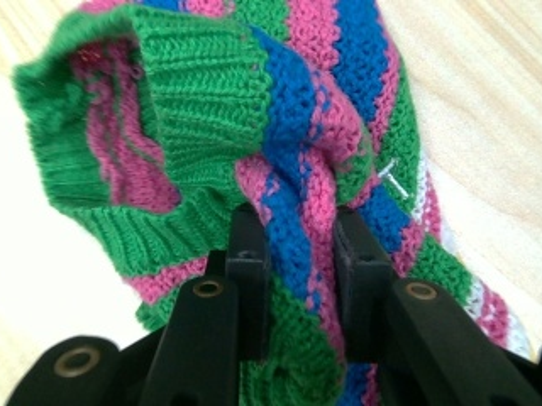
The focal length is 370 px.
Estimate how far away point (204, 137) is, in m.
0.08
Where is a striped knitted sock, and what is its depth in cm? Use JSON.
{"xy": [199, 114], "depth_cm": 8.1}
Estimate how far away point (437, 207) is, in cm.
11.5
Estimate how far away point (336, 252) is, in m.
0.08
